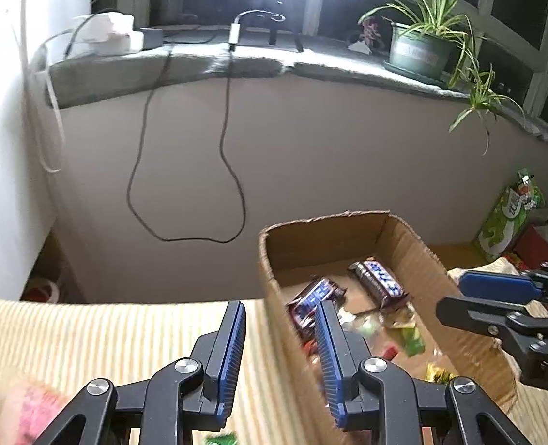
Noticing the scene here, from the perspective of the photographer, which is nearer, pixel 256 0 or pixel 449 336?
pixel 449 336

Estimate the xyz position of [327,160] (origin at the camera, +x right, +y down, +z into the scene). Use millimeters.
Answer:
(104, -120, 561)

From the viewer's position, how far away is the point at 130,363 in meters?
0.22

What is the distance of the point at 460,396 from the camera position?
57 mm

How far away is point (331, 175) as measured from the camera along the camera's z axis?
0.58 metres

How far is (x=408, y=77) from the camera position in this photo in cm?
51.6

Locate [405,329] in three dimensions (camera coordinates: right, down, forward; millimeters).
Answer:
(136, 110, 272)

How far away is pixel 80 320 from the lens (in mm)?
242

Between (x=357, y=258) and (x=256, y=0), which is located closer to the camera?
(x=357, y=258)

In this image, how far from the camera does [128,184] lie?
19.93 inches

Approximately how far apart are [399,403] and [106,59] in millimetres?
537

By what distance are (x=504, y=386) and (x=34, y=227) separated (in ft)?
2.40

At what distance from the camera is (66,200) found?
1.643ft

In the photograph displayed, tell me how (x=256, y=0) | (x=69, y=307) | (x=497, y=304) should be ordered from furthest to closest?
(x=256, y=0)
(x=69, y=307)
(x=497, y=304)

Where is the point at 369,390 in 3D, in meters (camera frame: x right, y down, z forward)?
(0.027, 0.047, 0.070)

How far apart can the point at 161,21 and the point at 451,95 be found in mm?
1094

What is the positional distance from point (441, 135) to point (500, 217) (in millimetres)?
404

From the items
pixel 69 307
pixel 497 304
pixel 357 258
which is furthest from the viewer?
pixel 357 258

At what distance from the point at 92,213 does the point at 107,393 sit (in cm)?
57.7

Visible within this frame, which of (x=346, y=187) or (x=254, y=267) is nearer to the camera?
(x=346, y=187)

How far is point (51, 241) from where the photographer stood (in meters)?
0.55

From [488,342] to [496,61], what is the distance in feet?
5.72

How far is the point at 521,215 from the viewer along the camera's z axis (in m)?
0.64
